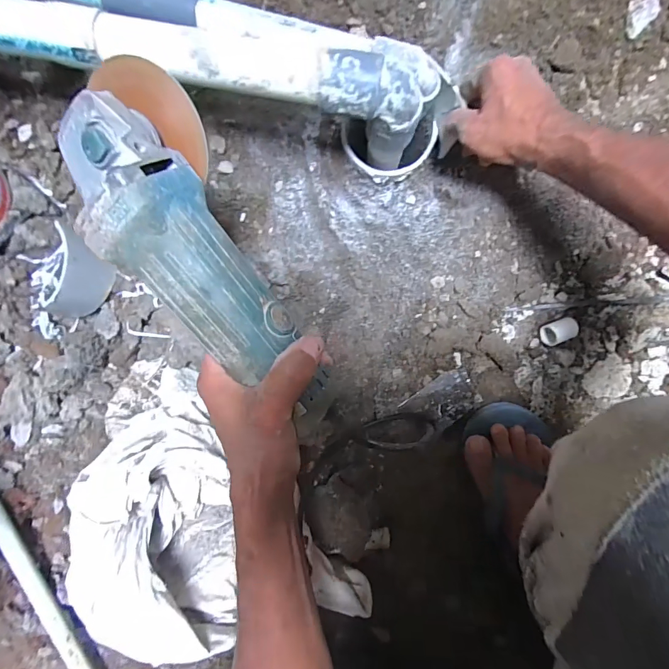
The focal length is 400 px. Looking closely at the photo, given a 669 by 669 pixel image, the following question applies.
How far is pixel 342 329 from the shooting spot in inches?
19.83

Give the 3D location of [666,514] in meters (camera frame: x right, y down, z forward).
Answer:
(0.092, 0.050, 0.110)

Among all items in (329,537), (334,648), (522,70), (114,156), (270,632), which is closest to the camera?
(114,156)

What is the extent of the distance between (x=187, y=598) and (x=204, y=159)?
426mm

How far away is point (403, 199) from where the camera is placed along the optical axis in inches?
20.80

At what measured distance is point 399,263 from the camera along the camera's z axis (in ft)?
1.679

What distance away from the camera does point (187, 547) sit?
0.439 metres

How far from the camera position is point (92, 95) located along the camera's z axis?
245 mm

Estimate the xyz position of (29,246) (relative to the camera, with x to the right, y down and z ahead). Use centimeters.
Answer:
(-37.7, -10.6, 49.4)

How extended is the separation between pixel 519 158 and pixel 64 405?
1.940 feet

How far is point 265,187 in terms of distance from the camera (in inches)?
20.41

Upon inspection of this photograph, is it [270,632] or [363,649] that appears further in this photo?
[363,649]

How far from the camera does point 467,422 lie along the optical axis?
1.597ft

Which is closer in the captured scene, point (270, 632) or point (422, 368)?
point (270, 632)

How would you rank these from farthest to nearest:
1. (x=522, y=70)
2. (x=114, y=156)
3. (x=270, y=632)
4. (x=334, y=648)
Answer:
1. (x=334, y=648)
2. (x=522, y=70)
3. (x=270, y=632)
4. (x=114, y=156)

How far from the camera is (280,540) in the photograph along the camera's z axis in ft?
0.901

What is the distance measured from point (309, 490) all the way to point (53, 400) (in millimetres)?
345

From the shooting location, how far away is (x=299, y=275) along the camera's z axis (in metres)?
0.498

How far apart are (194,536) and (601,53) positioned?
72.0cm

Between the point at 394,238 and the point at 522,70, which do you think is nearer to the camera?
the point at 522,70

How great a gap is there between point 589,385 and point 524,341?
0.097 meters

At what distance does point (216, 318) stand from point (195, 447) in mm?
189

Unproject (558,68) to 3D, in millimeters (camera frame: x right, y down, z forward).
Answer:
(255, -302, 491)
